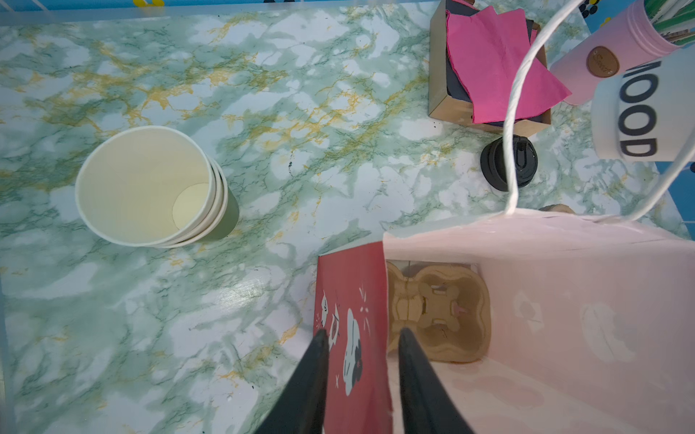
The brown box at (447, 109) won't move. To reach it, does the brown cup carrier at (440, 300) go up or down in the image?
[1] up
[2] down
[1]
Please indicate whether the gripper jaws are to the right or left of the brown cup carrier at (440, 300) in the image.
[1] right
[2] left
[2]
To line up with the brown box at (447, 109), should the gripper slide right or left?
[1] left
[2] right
[2]
